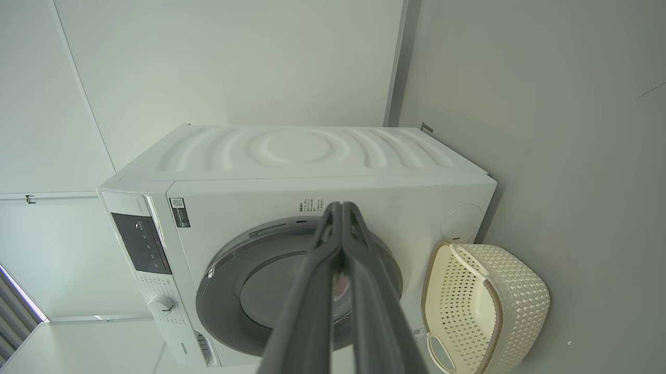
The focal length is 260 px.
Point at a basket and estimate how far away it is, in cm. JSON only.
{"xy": [491, 289], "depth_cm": 41.2}
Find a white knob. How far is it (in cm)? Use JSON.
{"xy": [160, 304], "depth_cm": 51.3}
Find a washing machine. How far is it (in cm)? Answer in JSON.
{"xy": [216, 201], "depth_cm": 45.3}
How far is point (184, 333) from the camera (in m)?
0.58
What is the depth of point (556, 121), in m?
0.42
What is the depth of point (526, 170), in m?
0.48
